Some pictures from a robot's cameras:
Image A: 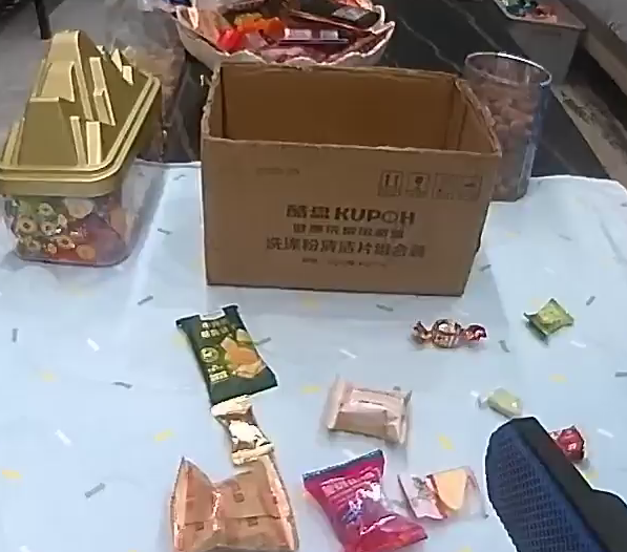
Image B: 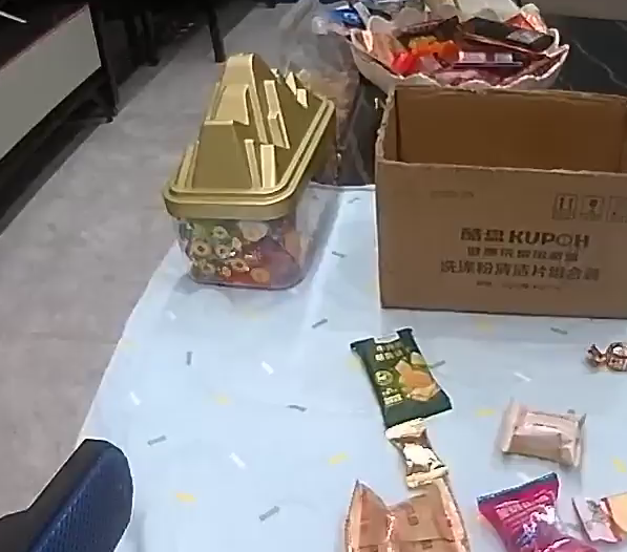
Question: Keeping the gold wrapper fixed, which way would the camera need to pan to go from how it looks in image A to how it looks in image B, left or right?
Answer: Left.

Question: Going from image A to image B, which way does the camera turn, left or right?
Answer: Left.

